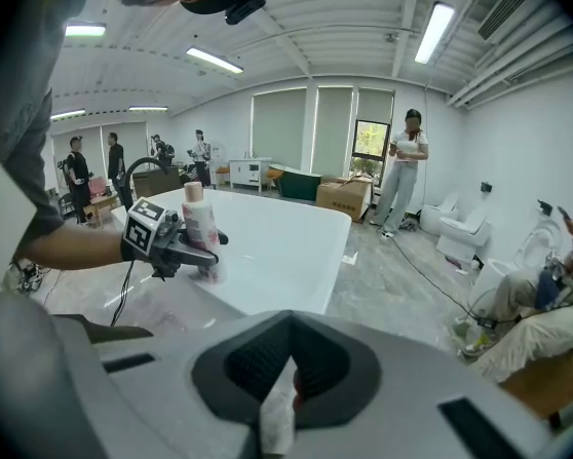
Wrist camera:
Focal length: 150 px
Query: Not the pixel distance, the real one: how far is the spot at [378, 268] from the spot at [283, 175]? A rough figure will do. Reply in plain English.
Result: The estimated distance from the spot at [283, 175] to the spot at [378, 268] is 2.5 metres.
Query: Not the pixel distance, the real one: how far is the spot at [233, 115] from the spot at [245, 189]? A rough figure will do. Reply in plain English.
Result: The estimated distance from the spot at [245, 189] to the spot at [233, 115] is 2.1 metres.
Query: Not the pixel distance, the real one: how far is the spot at [281, 101] from the spot at [307, 167]? A rough figure will do. Reply in plain English.
Result: The estimated distance from the spot at [307, 167] to the spot at [281, 101] is 1.8 metres.
Query: Distance of the spot at [233, 115] from the lens? A rough figure will do. Reply in plain English.
Result: In this image, the depth of the spot at [233, 115] is roughly 3.7 metres.
Query: Estimate how far from the lens the spot at [228, 119] is. A rough figure will do. Reply in plain English.
Result: The camera sees the spot at [228, 119] at a depth of 3.8 metres.
Query: If I'm looking through this camera, how far away is the spot at [307, 167]? A rough figure will do. Reply in plain English.
Result: The spot at [307, 167] is at a depth of 3.5 metres.
Query: depth check: the spot at [245, 189] vs the spot at [283, 175], which is farther
Reply in plain English.
Result: Out of the spot at [245, 189] and the spot at [283, 175], the one further from the camera is the spot at [245, 189].
